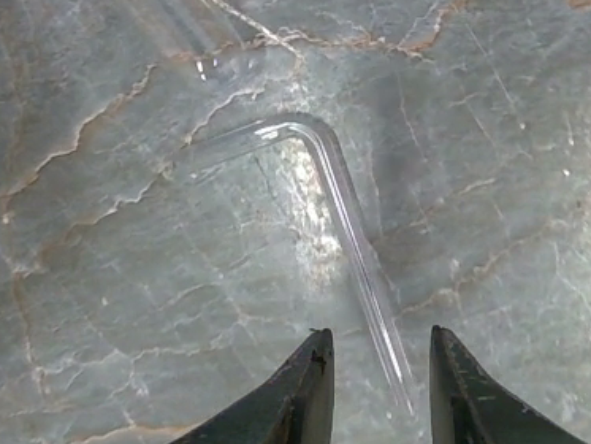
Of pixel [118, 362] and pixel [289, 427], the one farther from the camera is pixel [118, 362].
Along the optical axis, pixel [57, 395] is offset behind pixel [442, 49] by 5.5 cm.
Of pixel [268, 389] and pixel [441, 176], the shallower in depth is pixel [268, 389].
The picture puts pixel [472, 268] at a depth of 17.3 cm.
